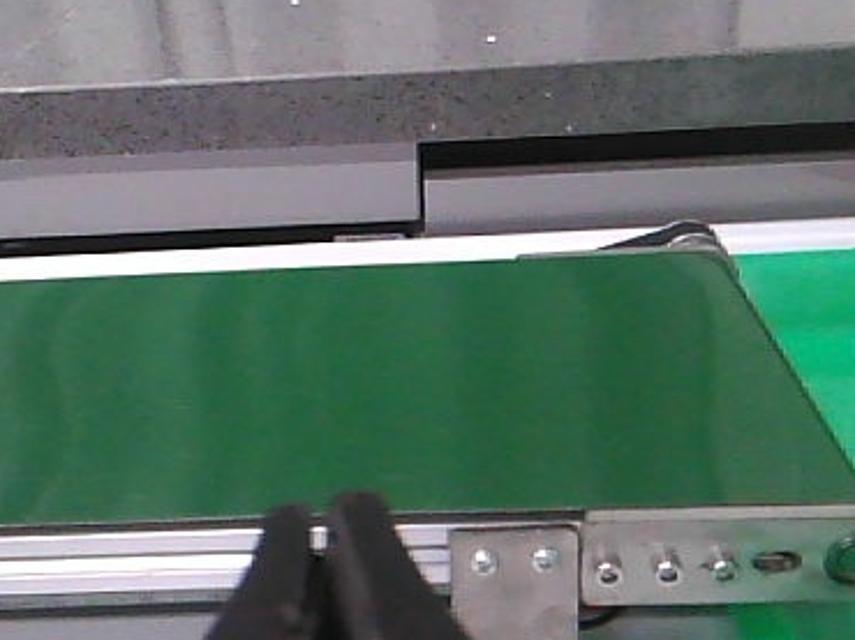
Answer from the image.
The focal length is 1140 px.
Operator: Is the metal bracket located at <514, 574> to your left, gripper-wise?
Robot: no
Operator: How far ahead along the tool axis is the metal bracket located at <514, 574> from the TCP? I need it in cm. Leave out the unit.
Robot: 15.2
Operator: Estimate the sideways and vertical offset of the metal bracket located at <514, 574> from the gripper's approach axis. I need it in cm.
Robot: right: 4.8, down: 10.5
